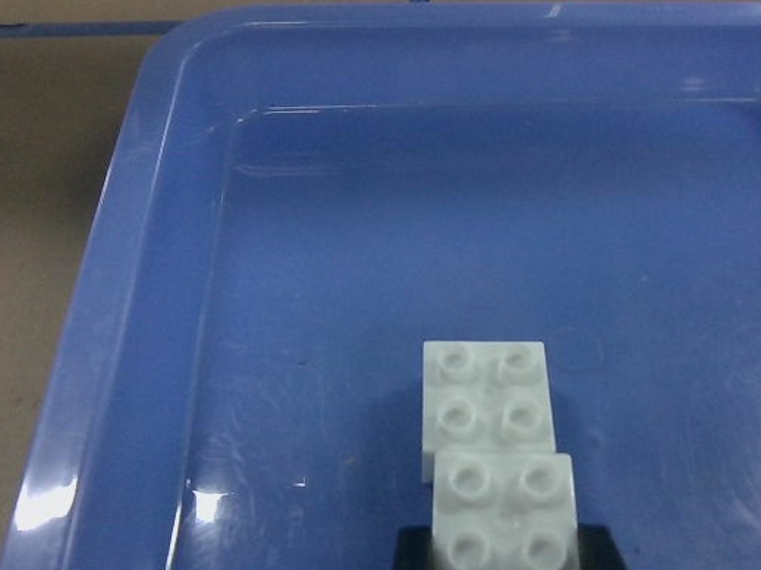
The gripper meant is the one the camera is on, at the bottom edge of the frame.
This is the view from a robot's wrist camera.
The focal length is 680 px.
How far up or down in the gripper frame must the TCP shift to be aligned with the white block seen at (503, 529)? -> Up by 0.014 m.
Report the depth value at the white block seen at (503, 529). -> Approximately 0.148 m.
